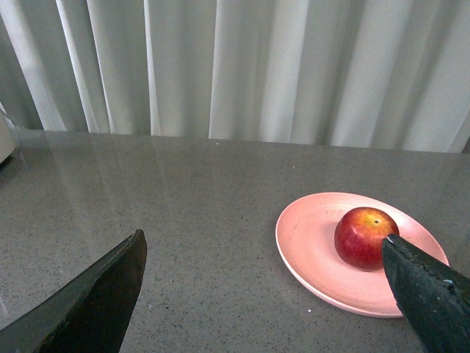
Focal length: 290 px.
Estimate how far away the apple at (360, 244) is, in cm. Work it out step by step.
True span ≈ 7.9 cm
Opposite edges: (350, 264), (378, 210)
Apparent span = √((378 − 350)² + (264 − 210)²) = 61 px
Depth = focal length × true span ÷ apparent span = 290 × 7.9 ÷ 61 = 37.6 cm
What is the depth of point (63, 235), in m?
0.445
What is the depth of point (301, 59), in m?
0.611
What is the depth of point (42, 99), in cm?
73.7
